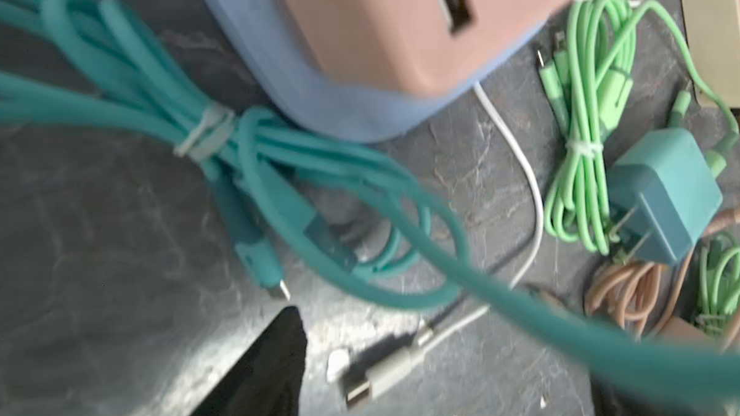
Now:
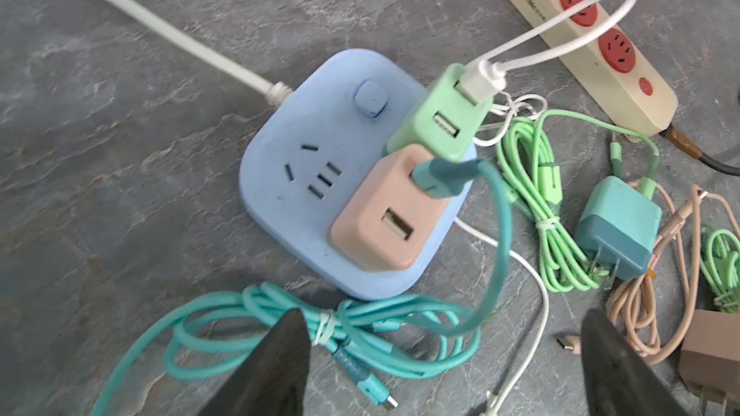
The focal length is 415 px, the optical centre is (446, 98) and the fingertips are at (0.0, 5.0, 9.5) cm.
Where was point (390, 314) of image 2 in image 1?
[329, 165]
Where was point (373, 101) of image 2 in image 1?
out of view
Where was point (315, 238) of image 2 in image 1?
out of view
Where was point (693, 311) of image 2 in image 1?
[668, 316]
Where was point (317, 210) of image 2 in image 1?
out of view
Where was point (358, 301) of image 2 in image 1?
[284, 119]
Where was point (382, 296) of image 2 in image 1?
[330, 131]
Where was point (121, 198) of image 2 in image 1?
out of view
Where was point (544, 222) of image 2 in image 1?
[584, 144]
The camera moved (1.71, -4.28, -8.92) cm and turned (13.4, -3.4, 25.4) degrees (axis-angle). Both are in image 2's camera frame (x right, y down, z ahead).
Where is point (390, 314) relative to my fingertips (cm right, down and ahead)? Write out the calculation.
Match in image 1: (329, 165)
Lens distortion: small
With the camera's turn undone = (329, 165) rotated by (-13.4, 3.4, -25.4) degrees = (411, 309)
Disparity in x = 411 − 390 = 21 px
Pixels from centre = 411 − 446 = -35 px
Depth = (focal length × move right − pixels from centre × move ahead) ÷ disparity = (415 × 1.71 − (-35) × (-8.92)) ÷ 21 = (709.65 − 312.2) ÷ 21 = 397.45 ÷ 21 = 18.9 cm
Right of the camera ≈ -2.6 cm
Down from the camera ≈ 9.3 cm
From the fingertips = (right, down, depth) − fingertips = (-2.6, 9.3, 18.9) − (0.0, 5.0, 9.5) = (-2.6, 4.3, 9.4) cm
Would closing now pinch that exact spot? no
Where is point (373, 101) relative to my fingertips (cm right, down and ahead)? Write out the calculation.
Match in image 1: out of view, so can't triangulate
Estimated depth ≈ 20.6 cm
Right of the camera = (x − centre x) × depth ÷ focal length = (373 − 446) × 20.6 ÷ 415 = -3.6 cm
Down from the camera = (y − centre y) × depth ÷ focal length = (101 − 98) × 20.6 ÷ 415 = 0.1 cm
From the fingertips = (right, down, depth) − fingertips = (-3.6, 0.1, 20.6) − (0.0, 5.0, 9.5) = (-3.6, -4.9, 11.1) cm
Would closing now pinch that exact spot? no
